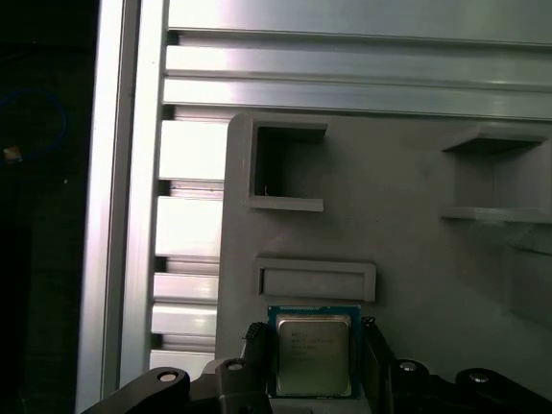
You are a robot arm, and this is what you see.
What's the overall length of the grey holder block at [282, 277]? Tell me briefly. The length of the grey holder block at [282, 277] is about 5.6 centimeters.
Estimate the grey holder block at [282, 277]'s real width, not how big it looks in the image. Tell me briefly. To grasp the grey holder block at [282, 277], the gripper must open about 1.7 centimeters.
What distance separates the grey holder block at [282, 277] from the camera? Tell me briefly. The range from the camera to the grey holder block at [282, 277] is 18.1 centimeters.
